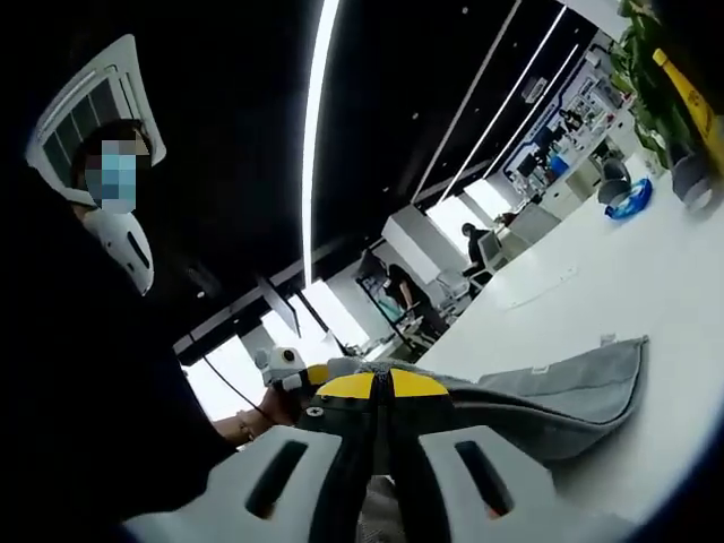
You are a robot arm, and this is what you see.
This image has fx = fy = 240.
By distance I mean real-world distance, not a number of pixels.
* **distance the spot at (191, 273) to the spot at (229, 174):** 1.62 m
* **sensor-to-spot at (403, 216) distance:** 5.07 m
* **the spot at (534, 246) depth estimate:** 1.02 m
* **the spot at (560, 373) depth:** 0.23 m
